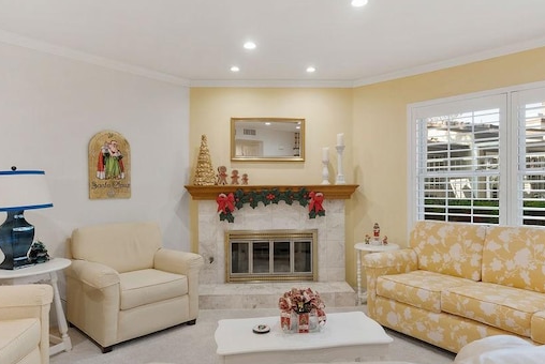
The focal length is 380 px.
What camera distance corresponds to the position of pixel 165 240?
4516mm

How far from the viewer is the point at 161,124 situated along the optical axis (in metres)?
4.49

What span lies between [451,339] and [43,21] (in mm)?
4041

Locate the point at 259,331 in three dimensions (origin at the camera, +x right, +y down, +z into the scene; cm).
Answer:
(-8, 93, 231)

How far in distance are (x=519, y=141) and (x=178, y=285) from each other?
11.4 ft

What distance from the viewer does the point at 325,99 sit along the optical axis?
15.7 feet

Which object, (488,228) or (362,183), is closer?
(488,228)

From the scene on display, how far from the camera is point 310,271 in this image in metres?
4.62

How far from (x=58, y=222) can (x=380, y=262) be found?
10.1ft

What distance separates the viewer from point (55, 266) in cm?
295

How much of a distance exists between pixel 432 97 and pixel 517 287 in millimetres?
2109

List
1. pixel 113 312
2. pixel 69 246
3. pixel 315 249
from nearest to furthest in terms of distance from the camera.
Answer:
1. pixel 113 312
2. pixel 69 246
3. pixel 315 249

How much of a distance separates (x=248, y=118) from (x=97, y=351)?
2.98 m

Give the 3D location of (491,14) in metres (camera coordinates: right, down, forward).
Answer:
(1.68, -1.28, 2.88)

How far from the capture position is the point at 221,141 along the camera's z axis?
4.74 meters

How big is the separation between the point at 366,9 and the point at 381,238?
2627 mm

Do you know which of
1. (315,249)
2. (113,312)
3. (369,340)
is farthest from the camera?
(315,249)

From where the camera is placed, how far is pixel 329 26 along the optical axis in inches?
122

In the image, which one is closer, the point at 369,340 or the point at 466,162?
the point at 369,340

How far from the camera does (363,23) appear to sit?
10.00 ft

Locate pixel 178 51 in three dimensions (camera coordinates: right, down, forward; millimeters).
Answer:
(-917, -1274, 3714)

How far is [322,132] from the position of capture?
4778 mm

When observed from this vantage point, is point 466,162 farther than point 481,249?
Yes
